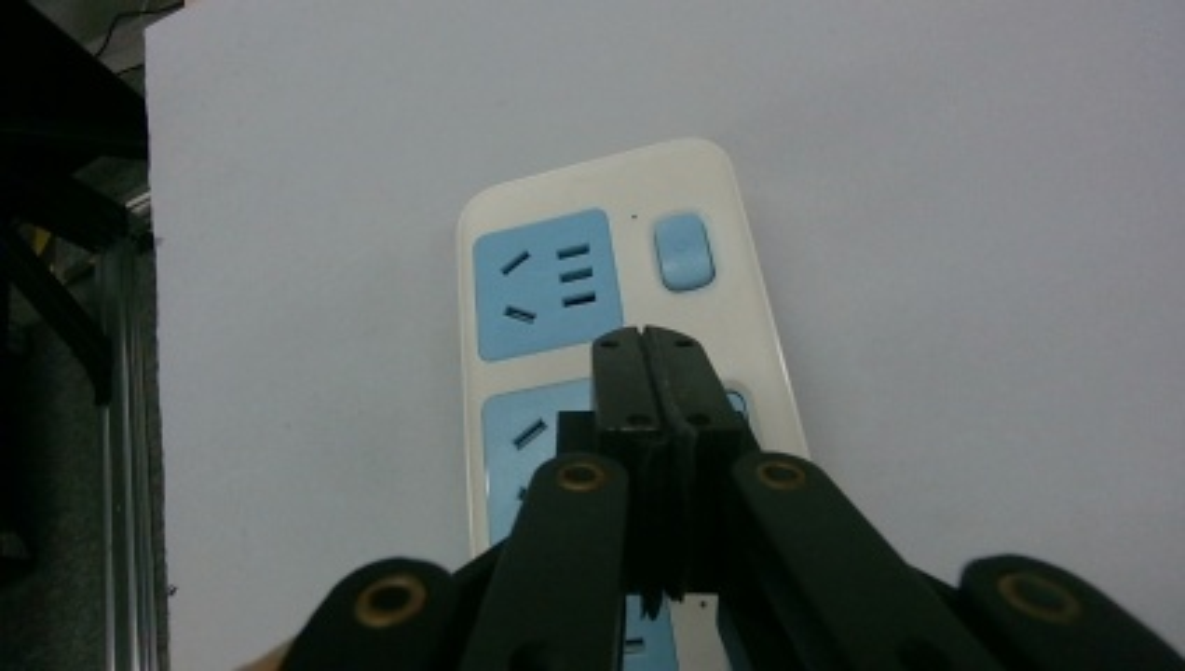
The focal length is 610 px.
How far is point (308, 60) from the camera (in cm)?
23.5
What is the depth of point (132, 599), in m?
0.91
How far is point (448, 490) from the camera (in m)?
0.16
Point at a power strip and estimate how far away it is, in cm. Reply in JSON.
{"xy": [607, 244], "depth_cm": 14.0}
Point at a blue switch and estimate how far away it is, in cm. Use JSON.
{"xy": [680, 236], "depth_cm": 13.5}
